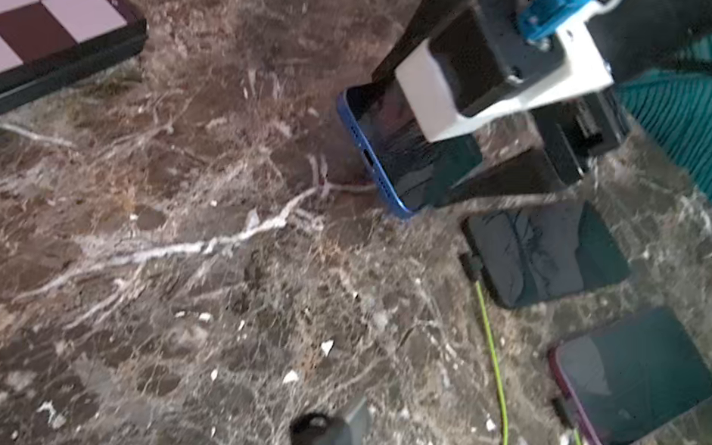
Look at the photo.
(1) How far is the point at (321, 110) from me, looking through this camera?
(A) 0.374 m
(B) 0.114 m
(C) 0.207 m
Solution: A
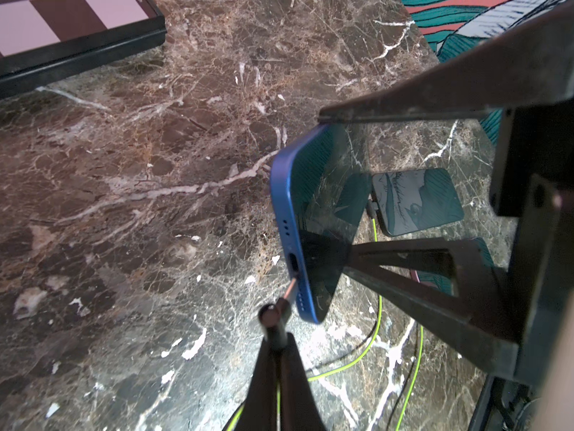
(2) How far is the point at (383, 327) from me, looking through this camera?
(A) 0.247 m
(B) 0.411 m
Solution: A
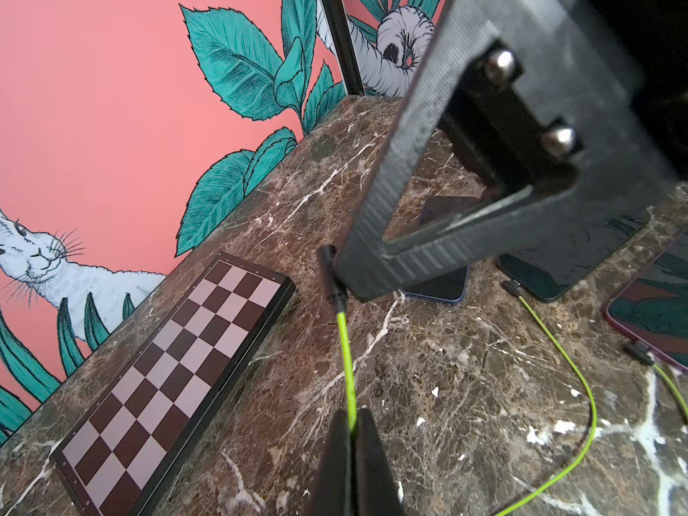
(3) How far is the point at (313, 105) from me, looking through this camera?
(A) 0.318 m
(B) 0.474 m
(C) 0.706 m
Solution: C
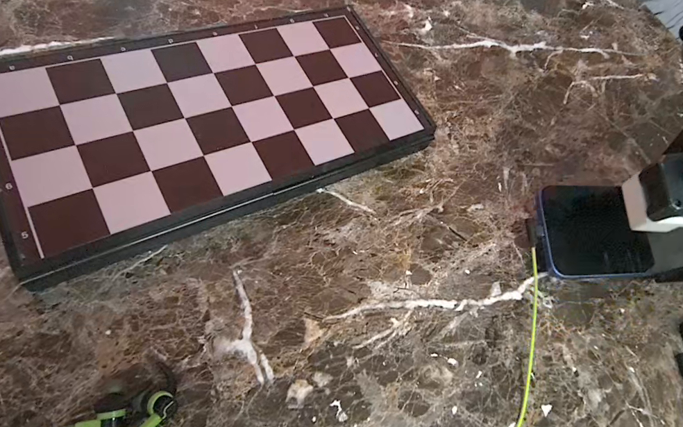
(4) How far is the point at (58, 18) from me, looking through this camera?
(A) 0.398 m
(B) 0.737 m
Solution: A
